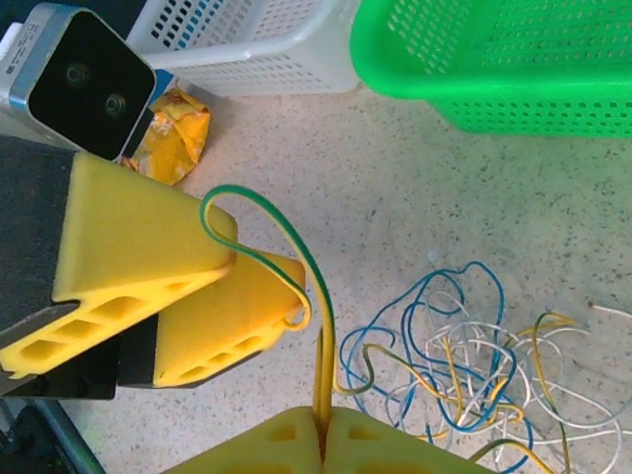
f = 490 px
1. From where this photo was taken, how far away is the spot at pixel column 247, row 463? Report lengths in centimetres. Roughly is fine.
7 centimetres
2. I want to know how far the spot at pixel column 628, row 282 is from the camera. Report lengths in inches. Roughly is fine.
10 inches
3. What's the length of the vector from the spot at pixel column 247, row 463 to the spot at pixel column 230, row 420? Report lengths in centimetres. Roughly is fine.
31 centimetres
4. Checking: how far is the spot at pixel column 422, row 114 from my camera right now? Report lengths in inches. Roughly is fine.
15 inches
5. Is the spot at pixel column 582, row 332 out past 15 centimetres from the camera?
yep
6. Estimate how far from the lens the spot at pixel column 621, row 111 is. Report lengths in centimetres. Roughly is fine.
26 centimetres
